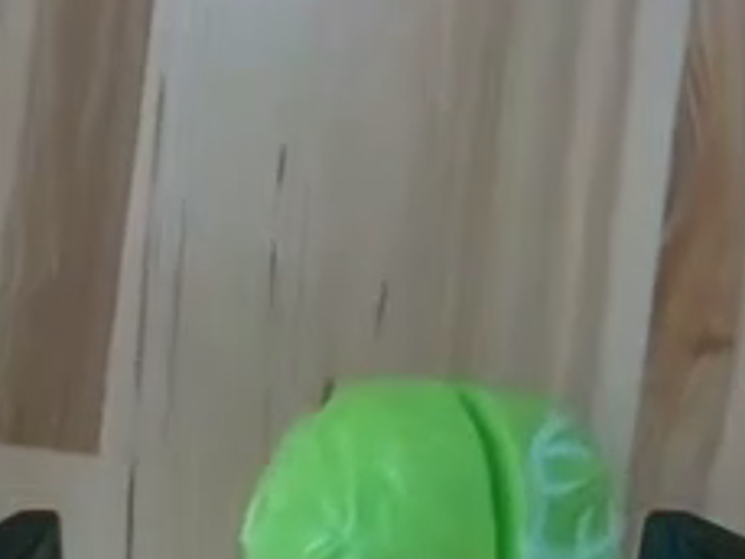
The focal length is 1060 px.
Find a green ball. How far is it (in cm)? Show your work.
Position in the image: (434, 508)
Edge pixels: (242, 550), (616, 550)
Size in pixels = 616 - 242 = 374 px
True size ≈ 5.1 cm
Distance from the camera = focal length × true size / size in pixels = 1060 × 5.1 / 374 = 14.5 cm
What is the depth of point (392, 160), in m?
0.176
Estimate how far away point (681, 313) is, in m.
0.181
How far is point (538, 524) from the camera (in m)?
0.137
